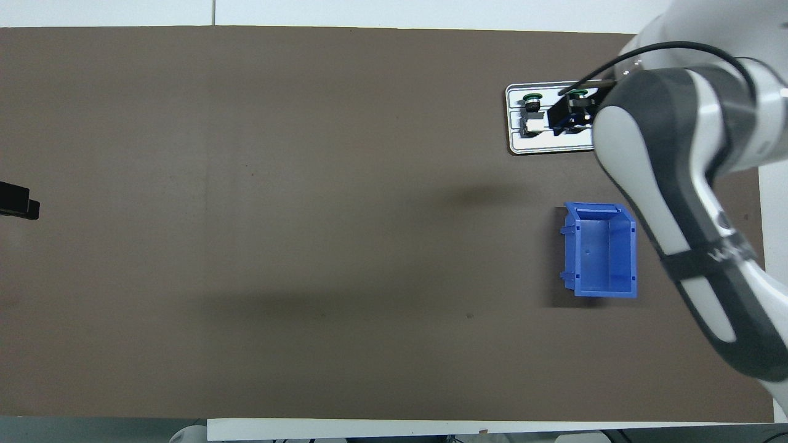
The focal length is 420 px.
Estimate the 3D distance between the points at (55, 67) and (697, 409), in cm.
147.1
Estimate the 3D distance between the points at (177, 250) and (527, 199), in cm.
71.0
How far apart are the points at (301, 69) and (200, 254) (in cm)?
43.2
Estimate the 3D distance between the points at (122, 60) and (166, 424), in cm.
131.7
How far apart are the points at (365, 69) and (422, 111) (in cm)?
14.9
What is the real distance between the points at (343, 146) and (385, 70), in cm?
18.3
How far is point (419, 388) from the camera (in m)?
0.82
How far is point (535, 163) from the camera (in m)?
0.86
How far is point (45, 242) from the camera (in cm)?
84.6
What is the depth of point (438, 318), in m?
0.84
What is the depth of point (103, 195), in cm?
85.0
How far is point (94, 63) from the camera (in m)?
0.88
